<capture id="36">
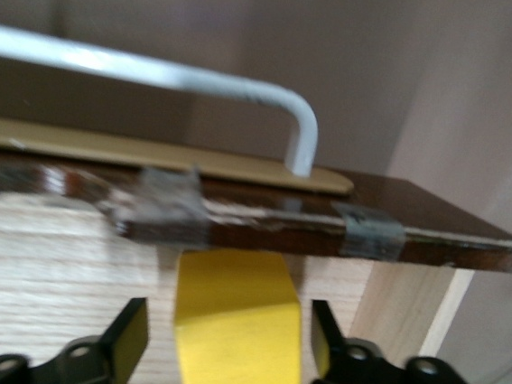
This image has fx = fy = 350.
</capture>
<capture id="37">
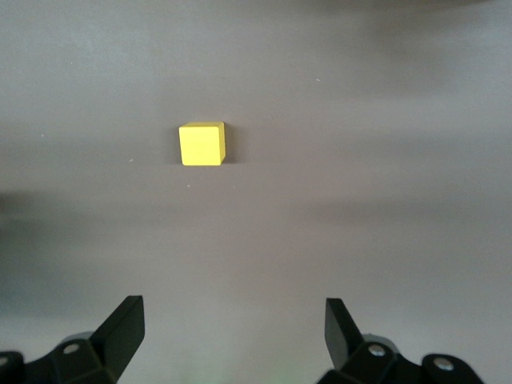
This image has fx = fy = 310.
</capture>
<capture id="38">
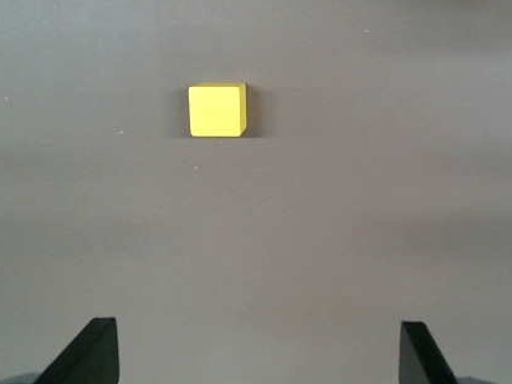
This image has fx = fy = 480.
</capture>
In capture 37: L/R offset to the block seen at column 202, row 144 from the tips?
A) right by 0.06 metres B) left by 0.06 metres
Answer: B) left by 0.06 metres
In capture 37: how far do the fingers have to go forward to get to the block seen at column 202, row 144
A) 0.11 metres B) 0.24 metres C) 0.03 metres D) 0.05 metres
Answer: B) 0.24 metres
